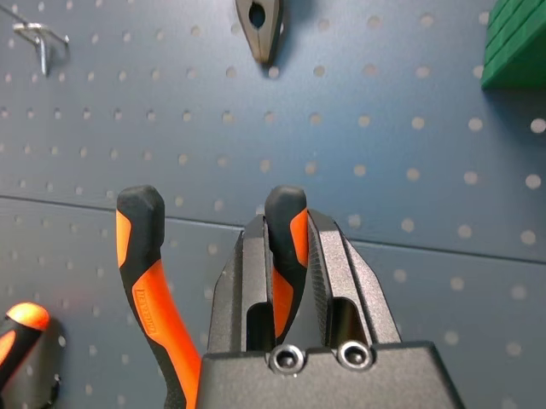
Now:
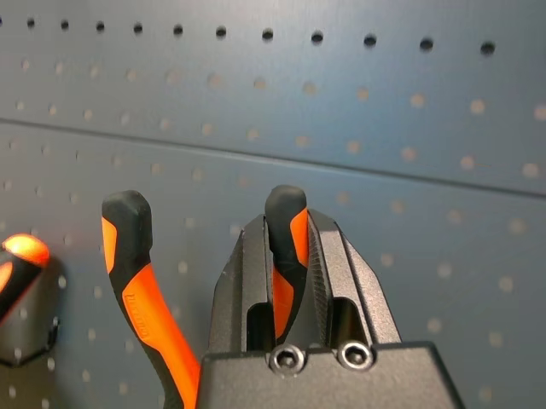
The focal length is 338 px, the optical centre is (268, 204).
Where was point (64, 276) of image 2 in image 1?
[63, 336]
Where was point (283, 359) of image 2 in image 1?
on the gripper
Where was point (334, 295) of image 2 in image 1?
on the gripper
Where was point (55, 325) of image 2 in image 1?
[57, 380]
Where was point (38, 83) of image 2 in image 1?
[38, 164]
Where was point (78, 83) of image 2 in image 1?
[70, 163]
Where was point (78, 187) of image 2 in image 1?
[74, 255]
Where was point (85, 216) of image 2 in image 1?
[80, 280]
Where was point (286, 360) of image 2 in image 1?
on the gripper
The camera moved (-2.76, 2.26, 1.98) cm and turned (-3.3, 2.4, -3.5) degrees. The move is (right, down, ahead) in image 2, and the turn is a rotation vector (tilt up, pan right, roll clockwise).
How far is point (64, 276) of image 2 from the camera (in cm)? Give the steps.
Match in image 1: (63, 336)
Lens distortion: small
Without the rotation = (63, 336) rotated by (3.3, -2.4, 3.5) degrees = (40, 304)
Disparity in y = 304 - 276 = 28 px
Pixels from centre = 304 - 204 = 100 px
Depth = (focal length * move down - pixels from centre * move ahead) / disparity = (338 * 2.26 - 100 * 1.98) / 28 = (763.88 - 198) / 28 = 565.88 / 28 = 20.2 cm
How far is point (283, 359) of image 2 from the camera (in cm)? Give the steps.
Match in image 1: it moves with the camera, so can't triangulate
Depth ≈ 6.2 cm
